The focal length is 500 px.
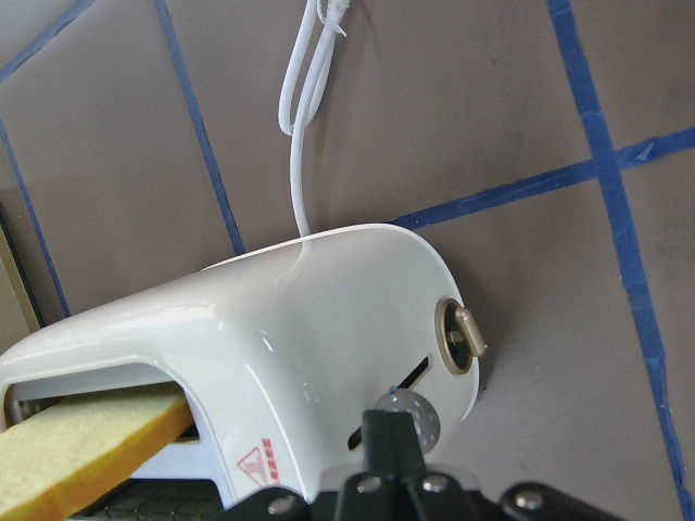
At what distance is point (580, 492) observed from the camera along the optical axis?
28.9 cm

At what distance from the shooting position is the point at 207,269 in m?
0.354

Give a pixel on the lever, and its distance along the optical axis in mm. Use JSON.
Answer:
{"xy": [428, 421], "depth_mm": 169}

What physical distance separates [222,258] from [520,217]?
0.723ft

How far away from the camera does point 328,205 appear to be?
32.6 cm

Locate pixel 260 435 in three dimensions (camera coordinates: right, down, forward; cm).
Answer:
(-3.2, 6.1, 17.0)

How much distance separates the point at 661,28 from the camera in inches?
8.83

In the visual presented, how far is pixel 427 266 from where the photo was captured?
268mm

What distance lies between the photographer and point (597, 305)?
0.263 m

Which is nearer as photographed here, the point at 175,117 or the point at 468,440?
the point at 468,440

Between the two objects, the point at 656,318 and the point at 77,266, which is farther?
the point at 77,266

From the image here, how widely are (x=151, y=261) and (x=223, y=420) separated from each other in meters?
0.277

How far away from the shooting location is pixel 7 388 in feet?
0.823

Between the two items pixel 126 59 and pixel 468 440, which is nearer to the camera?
pixel 468 440

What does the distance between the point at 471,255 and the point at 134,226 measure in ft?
0.936

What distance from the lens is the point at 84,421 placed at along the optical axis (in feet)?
0.704

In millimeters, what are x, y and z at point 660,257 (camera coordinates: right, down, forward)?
(150, 0, 244)

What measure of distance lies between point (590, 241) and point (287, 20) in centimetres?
22.1

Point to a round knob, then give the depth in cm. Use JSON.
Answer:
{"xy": [462, 338], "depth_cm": 25.4}
